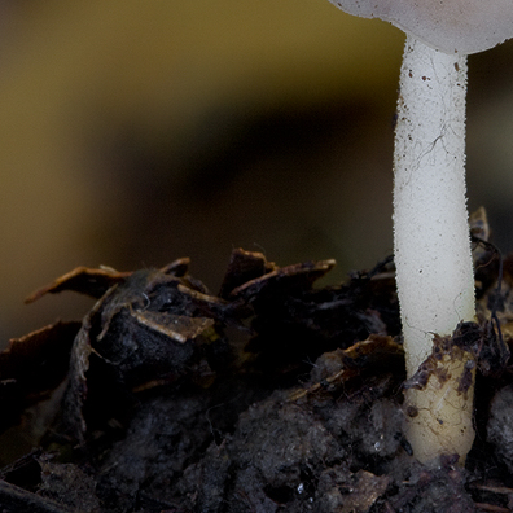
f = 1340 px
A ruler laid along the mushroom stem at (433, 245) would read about 26 mm.
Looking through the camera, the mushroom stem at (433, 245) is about 87 mm away.
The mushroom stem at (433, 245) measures 5 mm across.
